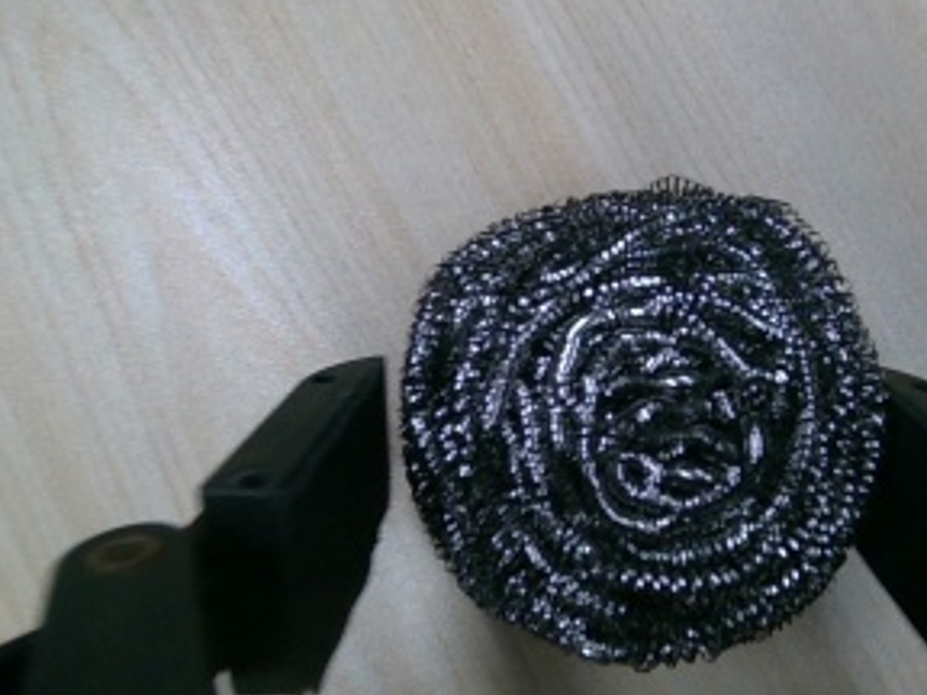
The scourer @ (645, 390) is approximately 48 mm in width.
